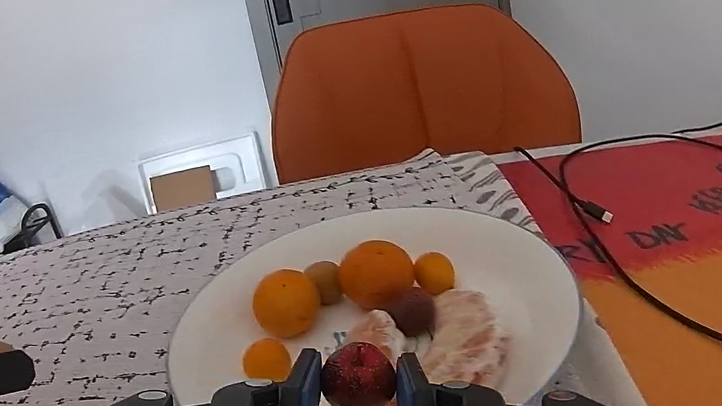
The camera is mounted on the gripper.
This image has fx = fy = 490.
**Suppose the image is cut in two down the middle and only the left piece is saved. Is the part of the white plate at [529, 286] in the saved piece?
[a] yes
[b] no**
b

**If the robot turns its camera a little to the left, does the white plate at [529, 286] move toward the middle of the view?
[a] no
[b] yes**
a

**If the brownish fruit at [324, 270] is ranked as more distant from the camera than the small dark red fruit at [357, 375], is that ranking wrong or correct?
[a] correct
[b] wrong**
a

